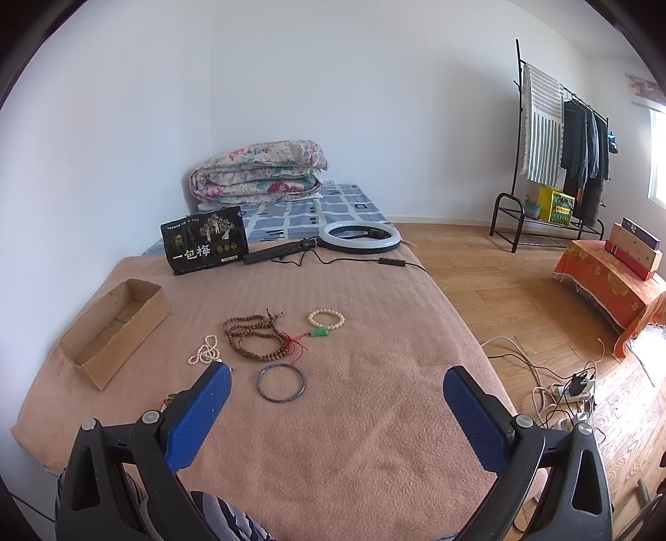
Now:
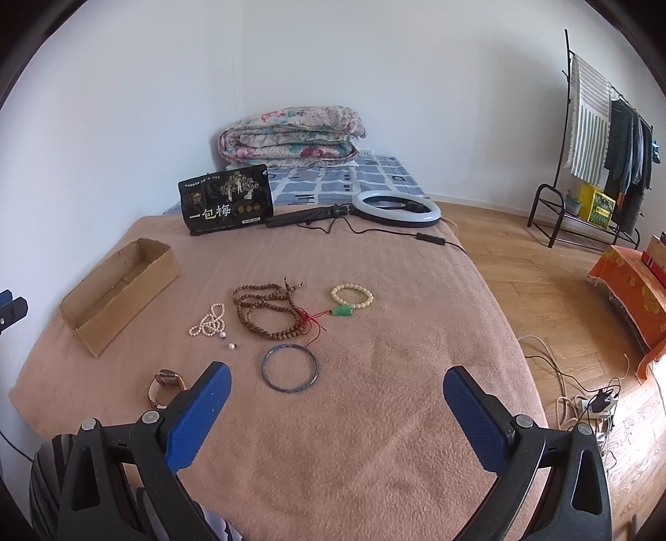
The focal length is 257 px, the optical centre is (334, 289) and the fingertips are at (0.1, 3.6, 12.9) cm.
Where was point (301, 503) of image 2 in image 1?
[306, 491]
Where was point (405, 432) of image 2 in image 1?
[384, 423]
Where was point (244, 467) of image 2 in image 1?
[253, 468]
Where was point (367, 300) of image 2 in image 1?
[340, 321]
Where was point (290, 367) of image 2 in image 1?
[281, 382]
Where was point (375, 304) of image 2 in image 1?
[347, 324]
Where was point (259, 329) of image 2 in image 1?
[250, 353]
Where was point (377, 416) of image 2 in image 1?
[358, 413]
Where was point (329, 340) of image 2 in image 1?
[311, 357]
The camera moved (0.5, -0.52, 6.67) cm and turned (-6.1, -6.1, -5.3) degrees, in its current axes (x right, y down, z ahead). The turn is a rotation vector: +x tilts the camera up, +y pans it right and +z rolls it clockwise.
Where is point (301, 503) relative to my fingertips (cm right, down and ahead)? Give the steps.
Same point in image 1: (306, 491)
Lens distortion: too large to triangulate
Depth ≈ 17.7 cm
Right of the camera ≈ -3.2 cm
Down from the camera ≈ 20.1 cm
From the fingertips = (right, down, depth) − fingertips = (-3.2, 20.1, 17.7) − (0.1, 3.6, 12.9) = (-3.3, 16.5, 4.8) cm
Between the fingers? no
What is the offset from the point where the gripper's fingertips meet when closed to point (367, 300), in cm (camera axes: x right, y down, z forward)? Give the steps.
Same point in image 1: (340, 321)
Lens distortion: small
Without the rotation = (340, 321) rotated by (6.1, 6.1, 5.3) degrees = (366, 295)
Disparity in y = 295 − 300 = -5 px, too small to triangulate
Depth ≈ 39.3 cm
Right of the camera = (x − centre x) × depth ÷ focal length = (367 − 334) × 39.3 ÷ 257 = 5.0 cm
Down from the camera = (y − centre y) × depth ÷ focal length = (300 − 289) × 39.3 ÷ 257 = 1.7 cm
From the fingertips = (right, down, depth) − fingertips = (5.0, 1.7, 39.3) − (0.1, 3.6, 12.9) = (4.9, -1.9, 26.4) cm
Between the fingers? no
